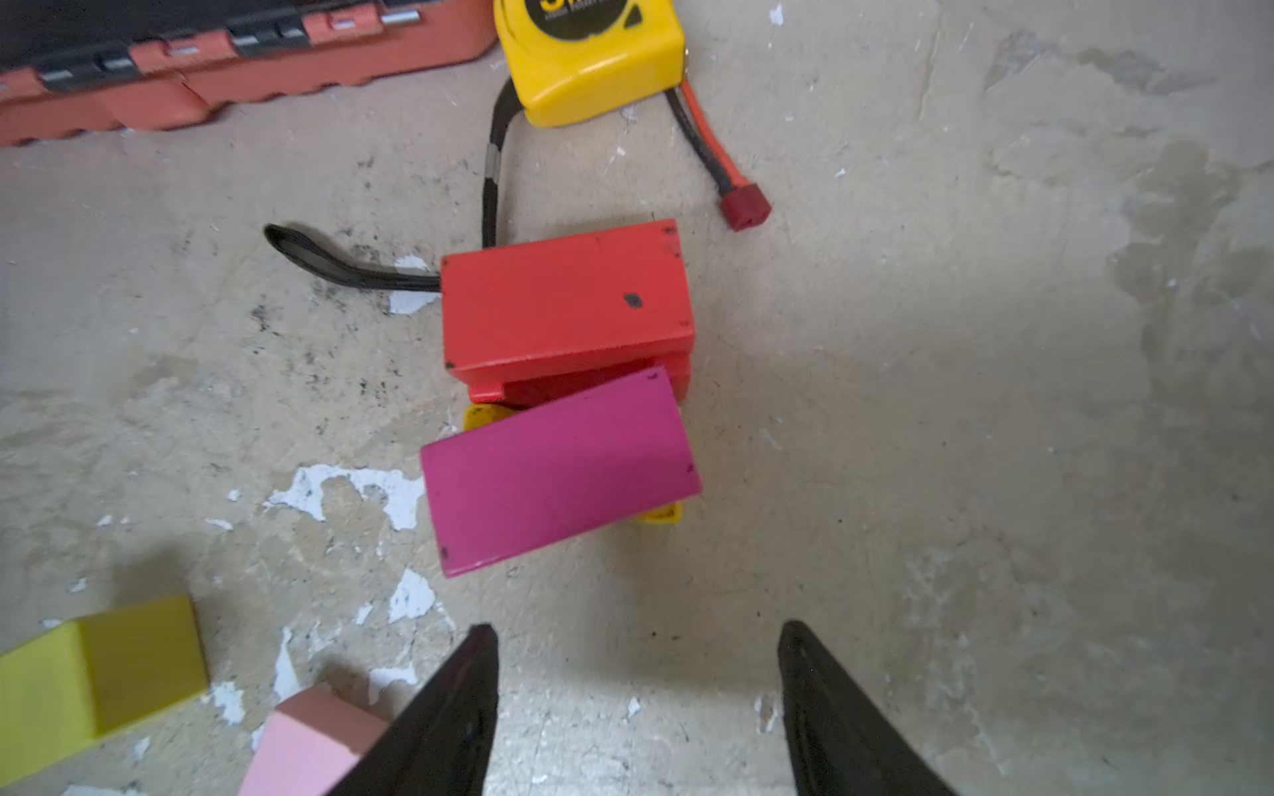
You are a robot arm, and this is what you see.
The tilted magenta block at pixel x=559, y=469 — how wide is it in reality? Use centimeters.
2.8
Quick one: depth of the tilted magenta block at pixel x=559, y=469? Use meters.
0.100
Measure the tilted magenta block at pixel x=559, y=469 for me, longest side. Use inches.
2.4
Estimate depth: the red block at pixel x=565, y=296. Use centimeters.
10.7
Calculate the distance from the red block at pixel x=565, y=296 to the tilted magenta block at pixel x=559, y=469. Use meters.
0.038
